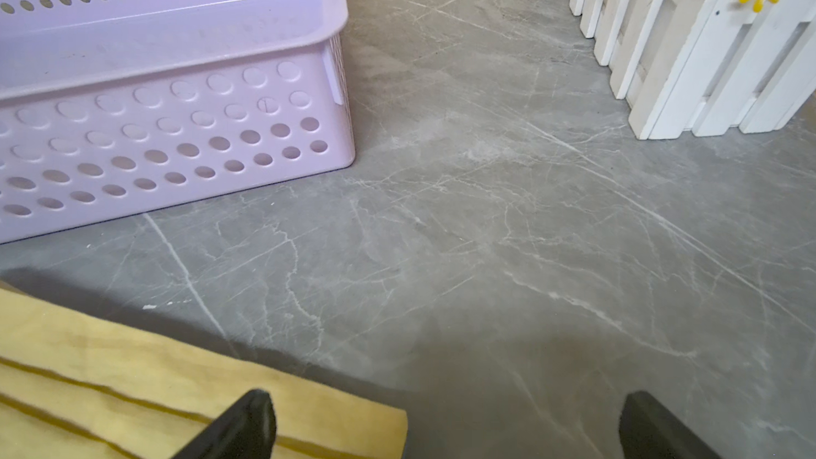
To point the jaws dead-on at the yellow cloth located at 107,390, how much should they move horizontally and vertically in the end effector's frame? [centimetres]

Go 13.0 centimetres left and 4.0 centimetres down.

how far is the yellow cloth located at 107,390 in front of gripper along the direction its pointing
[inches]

About 1.4 inches.

